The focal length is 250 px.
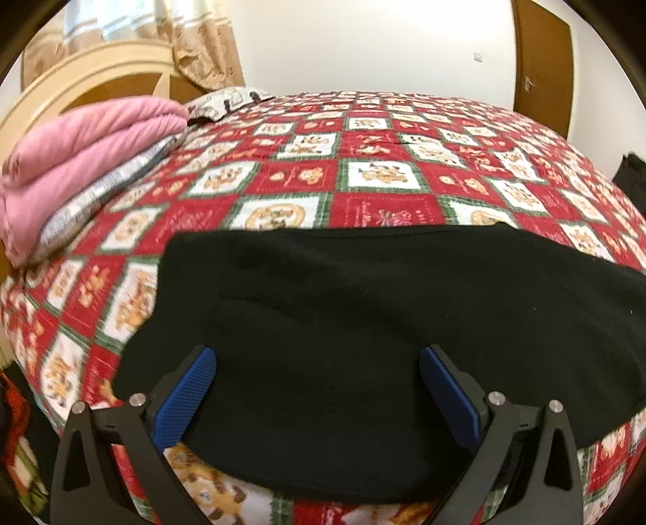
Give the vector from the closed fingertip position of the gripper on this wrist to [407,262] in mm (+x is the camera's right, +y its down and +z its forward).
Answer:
(55, -42, 9)

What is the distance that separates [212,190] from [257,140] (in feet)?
0.69

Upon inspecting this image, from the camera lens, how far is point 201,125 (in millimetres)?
678

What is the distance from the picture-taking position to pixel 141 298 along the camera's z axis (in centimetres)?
16.2

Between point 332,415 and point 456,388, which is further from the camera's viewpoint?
point 332,415

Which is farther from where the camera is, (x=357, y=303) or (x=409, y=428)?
(x=357, y=303)

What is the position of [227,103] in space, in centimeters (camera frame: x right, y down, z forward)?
(-35.5, -68.8, 76.6)

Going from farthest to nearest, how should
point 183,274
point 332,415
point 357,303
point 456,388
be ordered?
1. point 183,274
2. point 357,303
3. point 332,415
4. point 456,388

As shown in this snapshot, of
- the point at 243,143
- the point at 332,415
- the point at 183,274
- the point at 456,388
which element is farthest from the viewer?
the point at 243,143

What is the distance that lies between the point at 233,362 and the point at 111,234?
0.920ft

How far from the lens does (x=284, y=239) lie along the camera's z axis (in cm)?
15.3

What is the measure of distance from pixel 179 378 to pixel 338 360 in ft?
0.23

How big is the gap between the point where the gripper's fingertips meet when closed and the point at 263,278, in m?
0.04

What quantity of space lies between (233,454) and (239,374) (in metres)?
0.04

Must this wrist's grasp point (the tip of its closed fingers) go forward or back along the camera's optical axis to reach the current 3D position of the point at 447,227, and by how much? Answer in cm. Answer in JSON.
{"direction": "forward", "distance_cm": 2.5}

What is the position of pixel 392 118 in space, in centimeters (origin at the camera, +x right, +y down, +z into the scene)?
(17.1, -34.8, 45.0)

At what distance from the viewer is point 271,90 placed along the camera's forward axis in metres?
1.54

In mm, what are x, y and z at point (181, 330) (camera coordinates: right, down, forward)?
(-75, 31, 122)

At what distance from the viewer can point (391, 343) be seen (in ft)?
0.36

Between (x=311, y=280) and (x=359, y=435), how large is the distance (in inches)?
3.20

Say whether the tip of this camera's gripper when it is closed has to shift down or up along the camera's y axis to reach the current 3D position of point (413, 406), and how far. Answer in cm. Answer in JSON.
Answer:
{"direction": "down", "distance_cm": 2.3}

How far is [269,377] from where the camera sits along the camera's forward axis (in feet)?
0.35

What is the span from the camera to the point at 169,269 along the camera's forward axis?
145mm

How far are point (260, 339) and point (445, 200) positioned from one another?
0.20 m

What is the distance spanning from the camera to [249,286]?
5.34 inches

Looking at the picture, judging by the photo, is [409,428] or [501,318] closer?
[409,428]

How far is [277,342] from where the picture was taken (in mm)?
114
